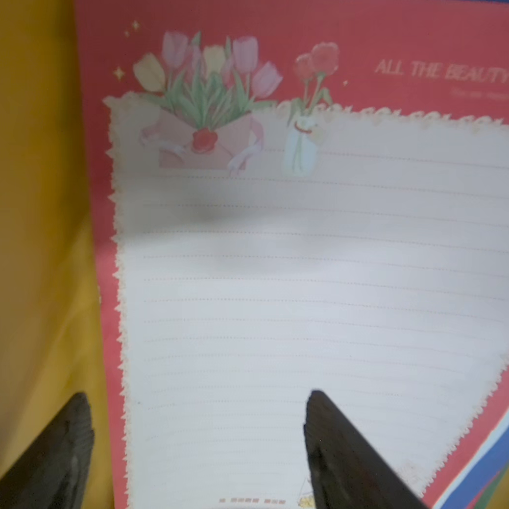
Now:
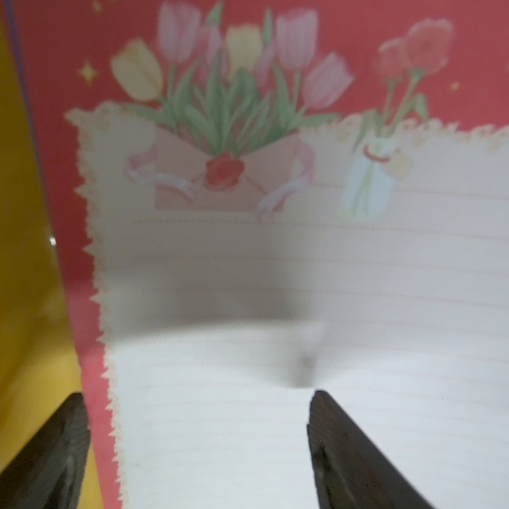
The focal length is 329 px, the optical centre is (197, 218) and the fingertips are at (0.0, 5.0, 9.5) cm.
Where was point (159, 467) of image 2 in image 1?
[158, 406]
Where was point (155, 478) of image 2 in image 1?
[154, 417]
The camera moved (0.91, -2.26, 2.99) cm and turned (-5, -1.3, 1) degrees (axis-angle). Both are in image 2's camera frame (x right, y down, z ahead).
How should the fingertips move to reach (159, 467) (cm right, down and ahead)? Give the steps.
In image 1: (158, 406)
Lens distortion: small
With the camera's turn undone = (158, 406) rotated by (5, 1.3, -1) degrees = (170, 370)
Parallax in y = 370 - 467 = -97 px
Pixels from centre = 370 - 218 = 152 px
Depth = (focal length · move down - pixels from centre · move ahead) / parallax = (329 · (-2.26) - 152 · 2.99) / (-97) = (-743.54 - 454.48) / (-97) = -1198.02 / (-97) = 12.4 cm
Right of the camera ≈ -1.4 cm
Down from the camera ≈ 8.8 cm
From the fingertips = (right, down, depth) - fingertips = (-1.4, 8.8, 12.4) - (0.0, 5.0, 9.5) = (-1.4, 3.8, 2.9) cm
Would closing now pinch that exact spot? no
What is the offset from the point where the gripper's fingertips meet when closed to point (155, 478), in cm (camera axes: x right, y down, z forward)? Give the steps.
In image 1: (154, 417)
Lens distortion: small
With the camera's turn undone = (154, 417) rotated by (5, 1.3, -1) degrees = (166, 380)
Parallax in y = 380 - 478 = -98 px
Pixels from centre = 380 - 218 = 162 px
Depth = (focal length · move down - pixels from centre · move ahead) / parallax = (329 · (-2.26) - 162 · 2.99) / (-98) = (-743.54 - 484.38) / (-98) = -1227.92 / (-98) = 12.5 cm
Right of the camera ≈ -1.6 cm
Down from the camera ≈ 9.2 cm
From the fingertips = (right, down, depth) - fingertips = (-1.6, 9.2, 12.5) - (0.0, 5.0, 9.5) = (-1.6, 4.2, 3.0) cm
Would closing now pinch that exact spot? no
